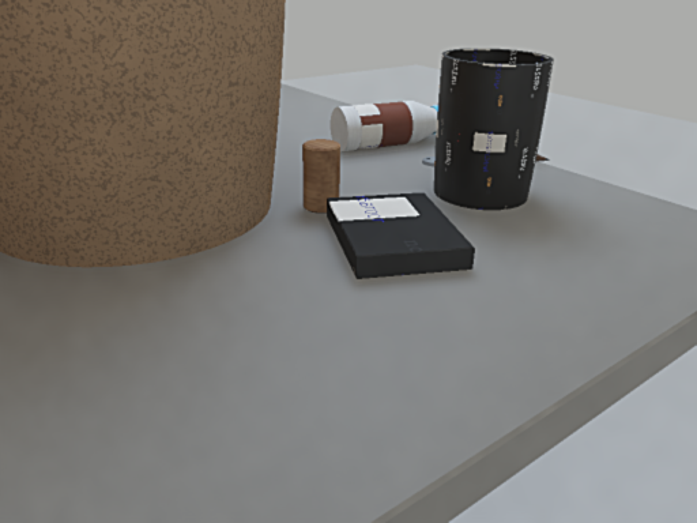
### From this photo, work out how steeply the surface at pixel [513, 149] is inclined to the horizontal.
~88 deg

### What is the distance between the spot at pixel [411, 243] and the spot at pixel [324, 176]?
~11 centimeters

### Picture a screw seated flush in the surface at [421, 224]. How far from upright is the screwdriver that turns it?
~0 deg

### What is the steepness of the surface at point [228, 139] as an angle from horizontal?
~84 deg

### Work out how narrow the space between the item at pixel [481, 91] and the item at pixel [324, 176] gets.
~8 centimeters

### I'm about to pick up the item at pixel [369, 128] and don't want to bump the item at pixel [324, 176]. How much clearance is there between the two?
~12 centimeters

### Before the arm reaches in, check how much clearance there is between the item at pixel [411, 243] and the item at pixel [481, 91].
~3 centimeters

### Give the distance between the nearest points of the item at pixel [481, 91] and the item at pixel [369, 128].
~9 centimeters

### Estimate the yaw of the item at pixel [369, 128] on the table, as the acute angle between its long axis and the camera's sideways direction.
~25 deg

